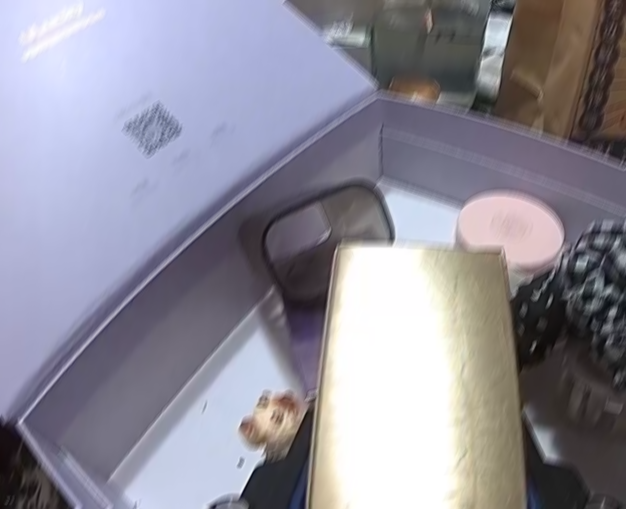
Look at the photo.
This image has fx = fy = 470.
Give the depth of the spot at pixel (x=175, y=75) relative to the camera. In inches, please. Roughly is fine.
7
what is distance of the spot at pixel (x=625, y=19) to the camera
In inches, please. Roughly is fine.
6
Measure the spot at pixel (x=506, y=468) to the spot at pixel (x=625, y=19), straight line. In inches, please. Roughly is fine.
8
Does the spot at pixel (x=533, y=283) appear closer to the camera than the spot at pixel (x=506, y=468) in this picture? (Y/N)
N
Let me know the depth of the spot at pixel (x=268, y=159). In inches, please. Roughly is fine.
8
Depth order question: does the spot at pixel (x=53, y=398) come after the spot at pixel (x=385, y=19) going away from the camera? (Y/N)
N
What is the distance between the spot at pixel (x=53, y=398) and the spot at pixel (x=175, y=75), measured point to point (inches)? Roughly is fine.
5
